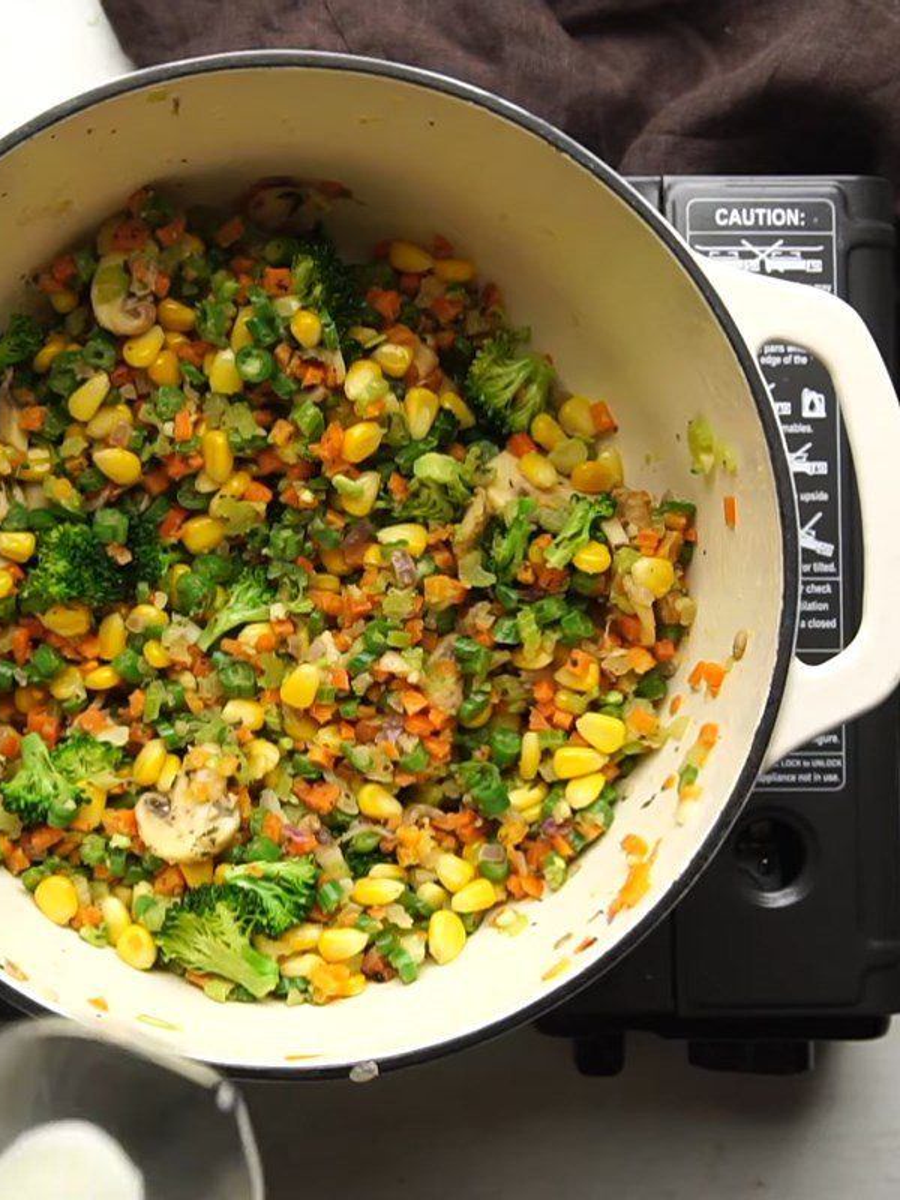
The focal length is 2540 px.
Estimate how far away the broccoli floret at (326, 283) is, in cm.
79.0
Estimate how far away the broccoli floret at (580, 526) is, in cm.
77.9
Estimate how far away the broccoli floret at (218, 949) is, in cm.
76.9
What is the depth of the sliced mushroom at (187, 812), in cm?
77.7
